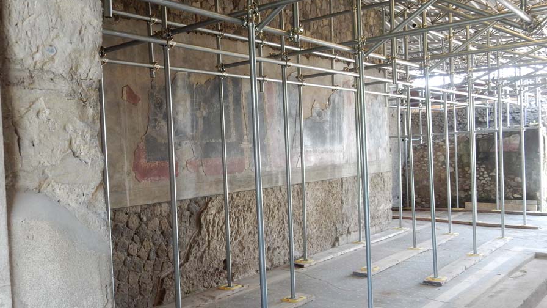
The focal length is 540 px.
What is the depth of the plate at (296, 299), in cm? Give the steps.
Opposite edges: (281, 301), (307, 297)
Real size ≈ 28.2 cm
Size in the image = √((307 − 281)² + (301 − 297)²) = 26 px
Depth = focal length × real size / size in the image = 540 × 28.2 / 26 = 585.7 cm
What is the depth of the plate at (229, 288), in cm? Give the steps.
Opposite edges: (217, 289), (244, 286)
Real size ≈ 34.2 cm
Size in the image = √((244 − 217)² + (289 − 286)²) = 27 px
Depth = focal length × real size / size in the image = 540 × 34.2 / 27 = 684.0 cm
